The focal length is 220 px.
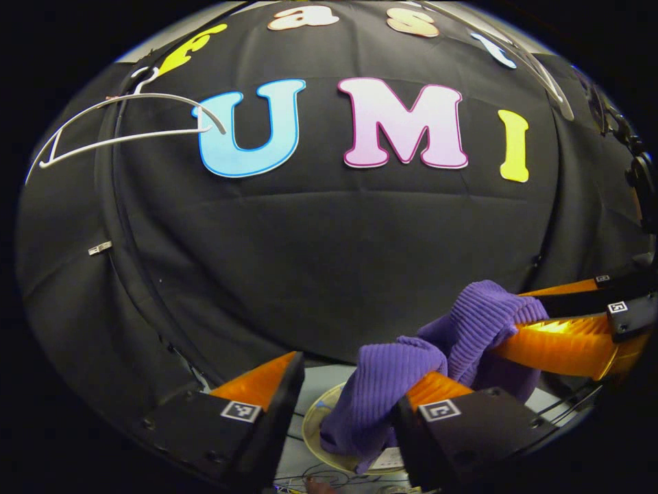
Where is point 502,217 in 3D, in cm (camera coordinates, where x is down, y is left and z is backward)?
(-10.3, -51.2, -49.5)

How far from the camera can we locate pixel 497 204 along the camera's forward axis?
1.585 feet

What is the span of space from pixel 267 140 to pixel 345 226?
0.315 metres

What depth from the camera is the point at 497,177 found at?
457 millimetres

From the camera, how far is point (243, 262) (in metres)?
0.584

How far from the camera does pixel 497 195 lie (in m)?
0.476

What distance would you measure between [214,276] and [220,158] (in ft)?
1.293

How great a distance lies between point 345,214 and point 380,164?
0.162 metres

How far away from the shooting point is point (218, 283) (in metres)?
0.622

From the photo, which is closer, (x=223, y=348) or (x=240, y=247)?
(x=240, y=247)

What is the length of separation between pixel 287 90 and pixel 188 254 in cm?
61.3

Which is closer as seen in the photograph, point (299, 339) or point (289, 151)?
point (289, 151)

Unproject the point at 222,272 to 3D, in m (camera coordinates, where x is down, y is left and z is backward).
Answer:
(0.085, 0.322, -0.604)

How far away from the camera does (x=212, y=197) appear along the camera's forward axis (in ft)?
1.707

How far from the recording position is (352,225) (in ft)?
1.726

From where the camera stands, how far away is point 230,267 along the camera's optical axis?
1.949 feet

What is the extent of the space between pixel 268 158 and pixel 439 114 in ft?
1.493

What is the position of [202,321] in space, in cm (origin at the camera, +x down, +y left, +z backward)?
(32.0, 48.9, -69.8)

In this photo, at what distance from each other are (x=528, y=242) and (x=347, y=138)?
0.693 metres

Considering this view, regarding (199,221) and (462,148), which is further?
(199,221)

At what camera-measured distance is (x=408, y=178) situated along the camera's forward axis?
1.580 ft
